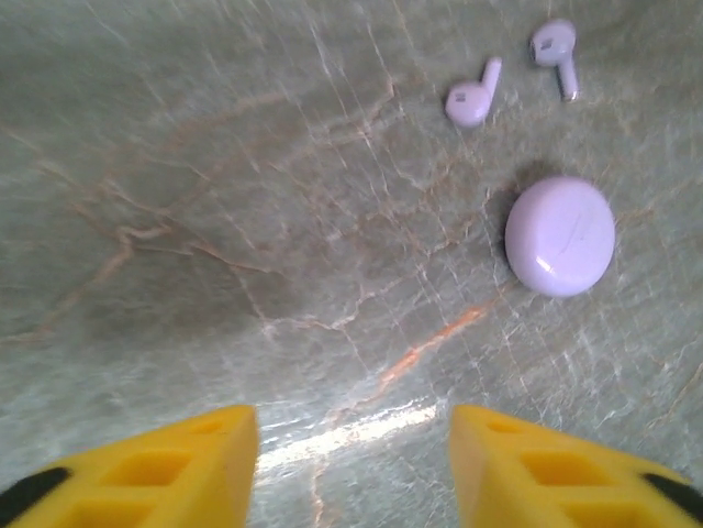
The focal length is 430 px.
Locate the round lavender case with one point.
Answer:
(560, 237)

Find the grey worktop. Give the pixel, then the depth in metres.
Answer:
(220, 220), 0.142 metres

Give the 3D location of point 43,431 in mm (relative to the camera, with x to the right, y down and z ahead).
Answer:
(-90, 50, 128)

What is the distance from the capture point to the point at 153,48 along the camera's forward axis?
0.433 ft

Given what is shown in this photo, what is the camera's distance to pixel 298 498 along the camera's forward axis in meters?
0.16

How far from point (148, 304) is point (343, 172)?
79mm

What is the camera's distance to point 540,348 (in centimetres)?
19.3

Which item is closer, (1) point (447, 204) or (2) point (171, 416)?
(2) point (171, 416)

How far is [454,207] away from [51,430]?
157 mm

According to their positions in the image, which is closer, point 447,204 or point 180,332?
point 180,332

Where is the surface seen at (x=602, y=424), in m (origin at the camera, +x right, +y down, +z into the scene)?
(0.125, 0.078, 0.210)

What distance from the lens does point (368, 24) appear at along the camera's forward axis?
15.6 cm

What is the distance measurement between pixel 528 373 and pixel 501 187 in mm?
83

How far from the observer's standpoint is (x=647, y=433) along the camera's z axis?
22.1 cm

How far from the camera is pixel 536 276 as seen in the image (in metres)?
0.17

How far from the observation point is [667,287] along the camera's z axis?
220 millimetres

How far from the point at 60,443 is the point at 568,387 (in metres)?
0.20

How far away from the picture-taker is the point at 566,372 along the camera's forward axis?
0.20m

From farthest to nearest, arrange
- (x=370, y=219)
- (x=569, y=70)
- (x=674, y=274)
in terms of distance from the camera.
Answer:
(x=674, y=274)
(x=569, y=70)
(x=370, y=219)
